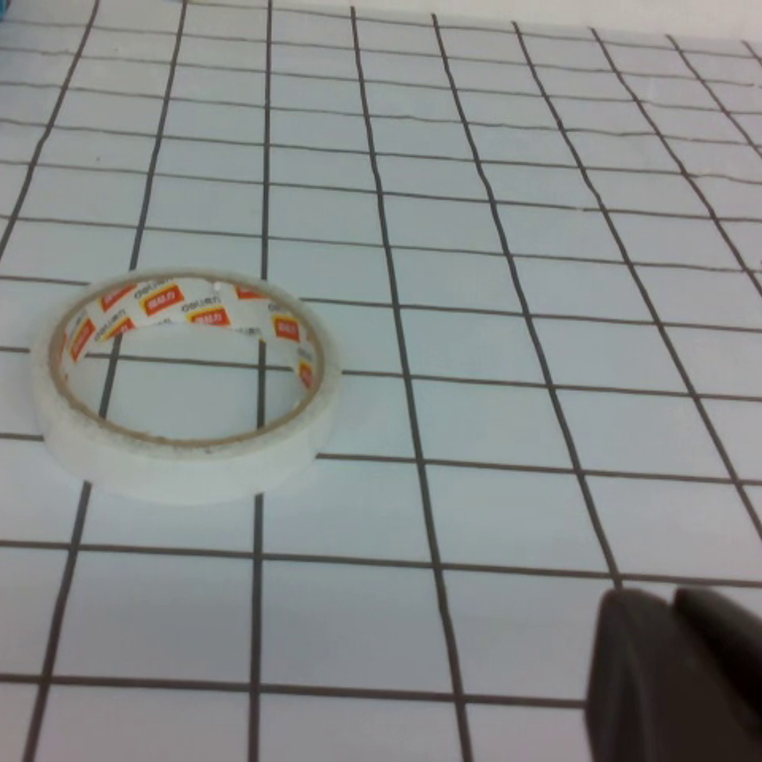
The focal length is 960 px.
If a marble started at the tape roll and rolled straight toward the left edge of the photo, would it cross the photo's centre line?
no
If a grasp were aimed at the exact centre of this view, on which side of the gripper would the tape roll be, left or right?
left
